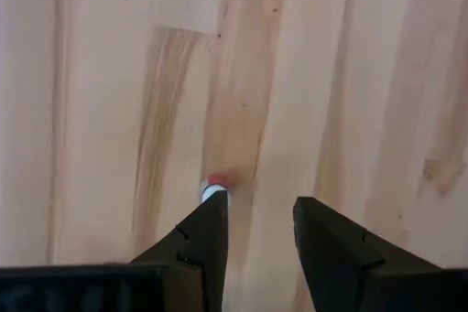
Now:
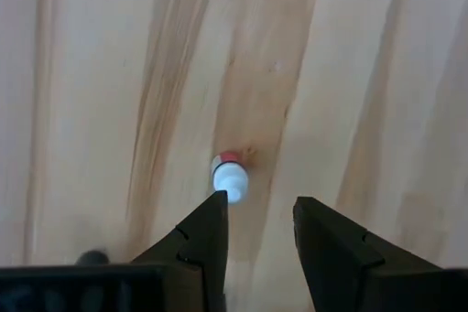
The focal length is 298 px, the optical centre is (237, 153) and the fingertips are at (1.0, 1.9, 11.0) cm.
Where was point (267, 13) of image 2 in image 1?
[239, 60]
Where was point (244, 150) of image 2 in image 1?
[227, 172]
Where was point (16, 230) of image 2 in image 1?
[41, 249]
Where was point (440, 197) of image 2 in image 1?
[399, 201]
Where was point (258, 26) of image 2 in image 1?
[232, 71]
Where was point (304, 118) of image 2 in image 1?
[276, 142]
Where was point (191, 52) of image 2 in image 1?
[179, 96]
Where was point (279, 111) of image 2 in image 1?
[254, 138]
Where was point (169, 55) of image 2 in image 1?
[161, 99]
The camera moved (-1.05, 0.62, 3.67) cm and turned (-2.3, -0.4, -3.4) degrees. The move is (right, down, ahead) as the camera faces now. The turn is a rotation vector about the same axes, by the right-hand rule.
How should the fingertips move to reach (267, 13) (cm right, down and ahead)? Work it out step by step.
In image 1: (239, 60)
Lens distortion: small
With the camera's turn undone = (239, 60) rotated by (2.3, 0.4, 3.4) degrees = (247, 47)
Parallax in y = 47 - 13 = 34 px
Pixels from centre = 47 - 153 = -106 px
Depth = (focal length * move down - pixels from centre * move ahead) / parallax = (298 * 0.62 - (-106) * 3.67) / 34 = (184.76 - (-389.02)) / 34 = 573.78 / 34 = 16.9 cm
Right of the camera ≈ 1.7 cm
Down from the camera ≈ -8.1 cm
Offset = (right, down, depth) - fingertips = (1.7, -8.1, 16.9) - (1.0, 1.9, 11.0) = (0.7, -10.0, 5.9) cm
Is that point where the fingertips would close? no
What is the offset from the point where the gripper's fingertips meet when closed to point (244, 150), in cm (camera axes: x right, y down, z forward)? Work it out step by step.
In image 1: (227, 172)
Lens distortion: small
With the camera's turn undone = (227, 172) rotated by (2.3, 0.4, 3.4) degrees = (228, 159)
Parallax in x = 228 - 244 = -16 px
Pixels from centre = 228 - 237 = -9 px
Depth = (focal length * move right - pixels from centre * move ahead) / parallax = (298 * (-1.05) - (-9) * 3.67) / (-16) = (-312.9 - (-33.03)) / (-16) = -279.87 / (-16) = 17.5 cm
Right of the camera = (x - centre x) * depth / focal length = (244 - 237) * 17.5 / 298 = 0.4 cm
Down from the camera = (y - centre y) * depth / focal length = (150 - 153) * 17.5 / 298 = -0.2 cm
Offset = (right, down, depth) - fingertips = (0.4, -0.2, 17.5) - (1.0, 1.9, 11.0) = (-0.6, -2.1, 6.5) cm
Is that point where the fingertips would close? no
